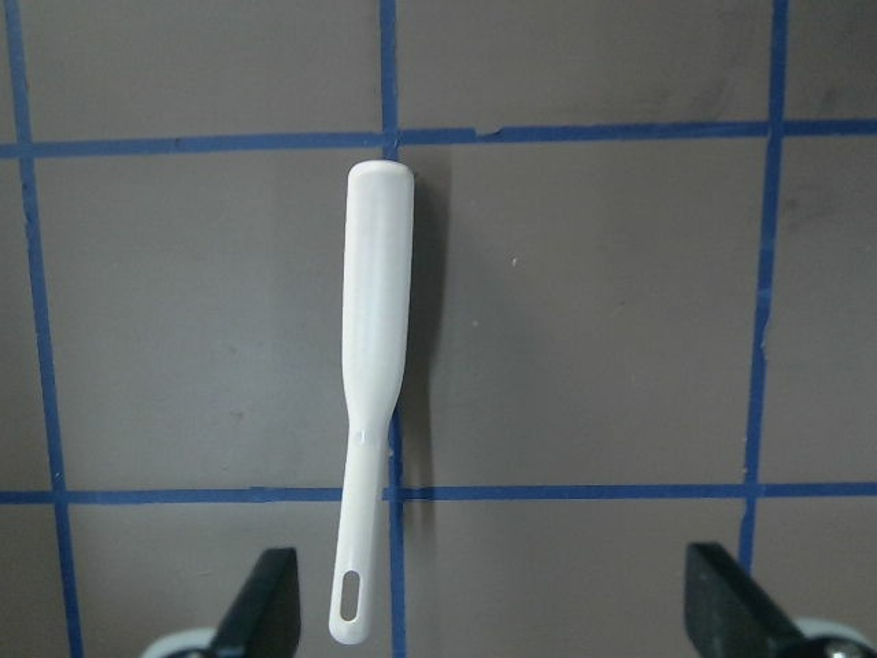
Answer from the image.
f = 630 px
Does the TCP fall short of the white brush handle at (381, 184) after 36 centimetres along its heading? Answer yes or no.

no

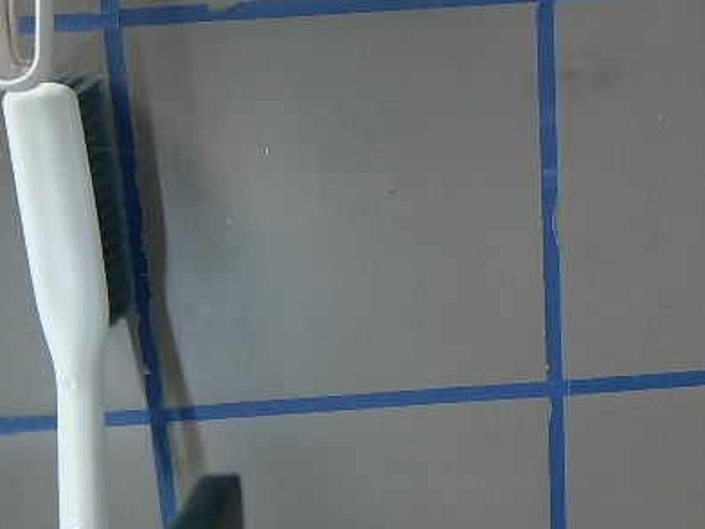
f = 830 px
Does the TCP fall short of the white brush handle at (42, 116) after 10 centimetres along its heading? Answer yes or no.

yes

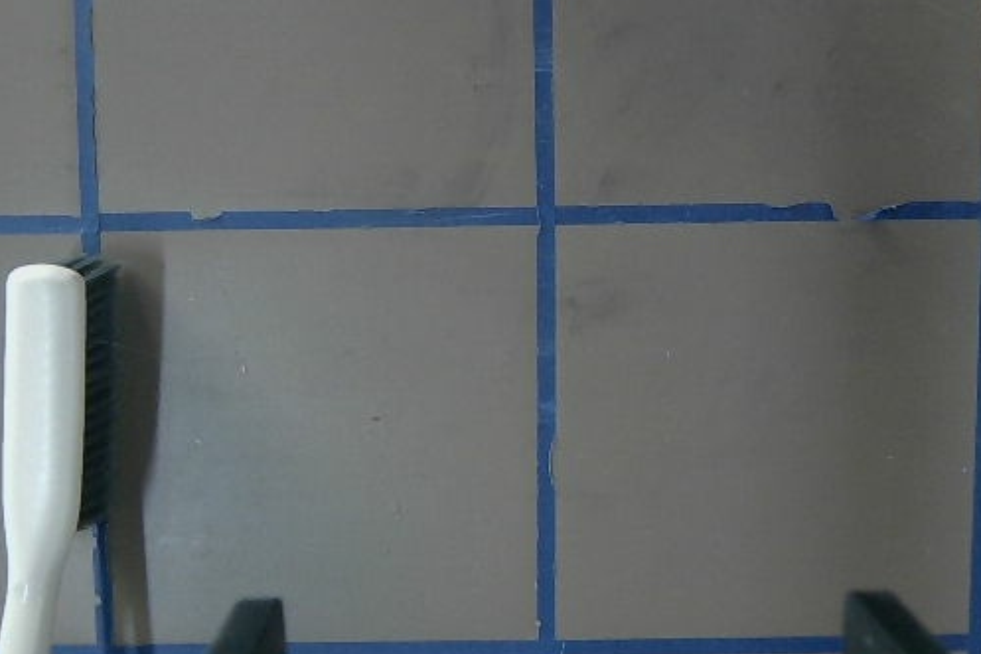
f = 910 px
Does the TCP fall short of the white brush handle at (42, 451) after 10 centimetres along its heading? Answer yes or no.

yes

